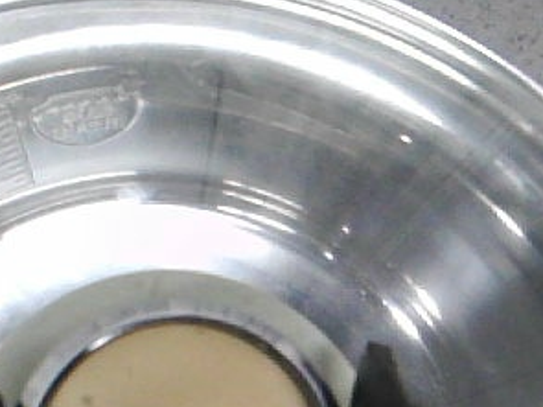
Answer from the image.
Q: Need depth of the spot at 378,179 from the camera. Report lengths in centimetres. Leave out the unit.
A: 23.1
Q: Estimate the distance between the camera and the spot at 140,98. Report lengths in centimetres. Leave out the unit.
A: 22.3
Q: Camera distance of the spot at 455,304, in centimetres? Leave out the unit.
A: 23.1
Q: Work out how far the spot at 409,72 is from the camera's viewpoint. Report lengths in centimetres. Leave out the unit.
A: 21.2
